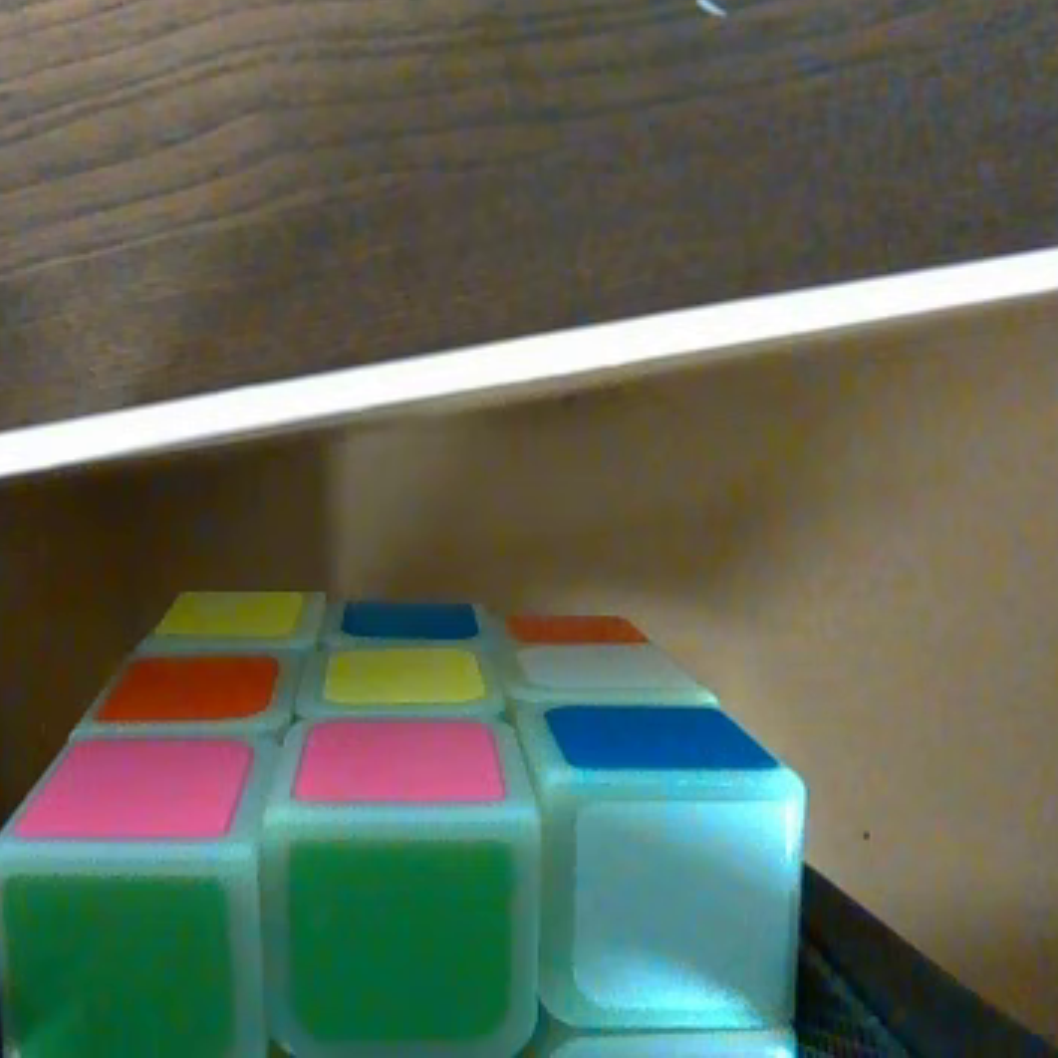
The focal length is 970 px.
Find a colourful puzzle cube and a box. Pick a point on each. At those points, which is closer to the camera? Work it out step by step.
Colourful puzzle cube: at (398, 820), depth ≈ 6.4 cm
Box: at (936, 491), depth ≈ 17.6 cm
Comparison: 6.4 < 17.6
Answer: colourful puzzle cube
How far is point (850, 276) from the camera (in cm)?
17.4
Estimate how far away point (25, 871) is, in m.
0.062
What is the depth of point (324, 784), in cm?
6.8
